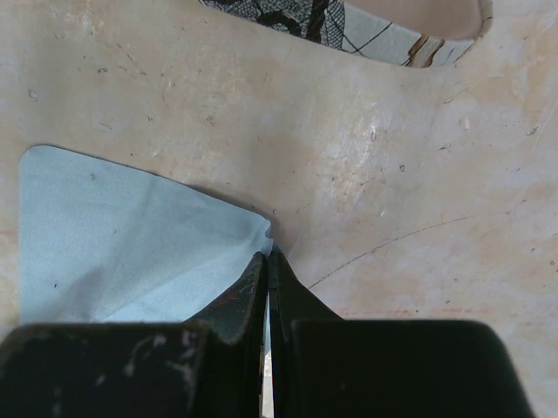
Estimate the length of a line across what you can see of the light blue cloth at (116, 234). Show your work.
Physical span ≈ 10.8 cm
Endpoints: (19, 234), (268, 234)
Span in pixels = 268 - 19 = 249 px
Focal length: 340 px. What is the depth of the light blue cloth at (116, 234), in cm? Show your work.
Distance = focal length × physical span / span in pixels = 340 × 10.8 / 249 = 14.7 cm
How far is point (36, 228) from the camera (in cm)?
14.6
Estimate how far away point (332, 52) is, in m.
0.12
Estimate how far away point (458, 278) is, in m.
0.15
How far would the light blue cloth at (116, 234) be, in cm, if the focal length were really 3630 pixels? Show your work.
Distance = focal length × physical span / span in pixels = 3630 × 10.8 / 249 = 157.4 cm
